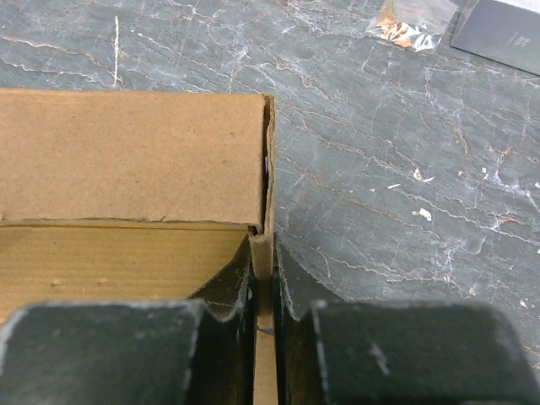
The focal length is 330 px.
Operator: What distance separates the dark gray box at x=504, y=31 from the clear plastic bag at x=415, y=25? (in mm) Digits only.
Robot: 59
